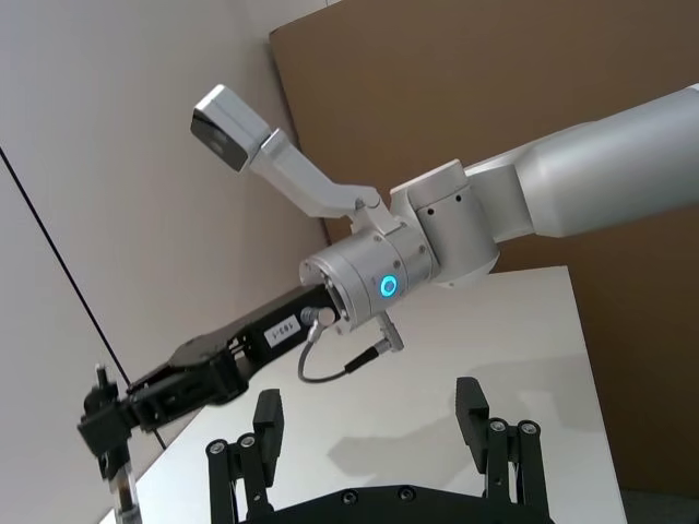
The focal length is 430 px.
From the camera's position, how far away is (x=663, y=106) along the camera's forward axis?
283 mm

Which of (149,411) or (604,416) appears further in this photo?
(604,416)

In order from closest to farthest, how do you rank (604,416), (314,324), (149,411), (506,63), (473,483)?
(149,411) → (314,324) → (473,483) → (506,63) → (604,416)

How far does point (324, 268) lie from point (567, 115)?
634 mm

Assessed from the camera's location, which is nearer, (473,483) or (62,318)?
(473,483)

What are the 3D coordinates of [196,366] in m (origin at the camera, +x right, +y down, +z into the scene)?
(-0.078, 0.055, 0.215)

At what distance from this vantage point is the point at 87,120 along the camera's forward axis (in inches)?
20.17

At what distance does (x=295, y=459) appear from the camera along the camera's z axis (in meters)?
0.479

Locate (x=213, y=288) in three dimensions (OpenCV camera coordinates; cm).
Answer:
(-21.6, 5.2, 67.4)

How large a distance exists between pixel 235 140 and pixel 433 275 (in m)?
0.165

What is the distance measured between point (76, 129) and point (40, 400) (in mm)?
302

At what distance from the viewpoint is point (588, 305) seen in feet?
2.741

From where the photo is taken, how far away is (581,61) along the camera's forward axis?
677 mm

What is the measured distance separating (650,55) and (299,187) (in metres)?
0.659

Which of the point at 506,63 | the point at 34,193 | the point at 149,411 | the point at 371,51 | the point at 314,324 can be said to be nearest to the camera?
the point at 149,411

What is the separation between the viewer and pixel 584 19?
651 millimetres

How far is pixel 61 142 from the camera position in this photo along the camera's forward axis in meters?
0.483

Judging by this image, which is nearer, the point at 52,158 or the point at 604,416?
the point at 52,158

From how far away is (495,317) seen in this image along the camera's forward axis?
0.671 metres

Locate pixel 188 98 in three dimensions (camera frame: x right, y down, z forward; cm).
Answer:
(-25.1, -24.2, 66.0)

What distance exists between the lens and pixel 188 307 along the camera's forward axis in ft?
2.047

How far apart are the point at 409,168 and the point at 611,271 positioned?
16.67 inches

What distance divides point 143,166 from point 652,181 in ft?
1.863
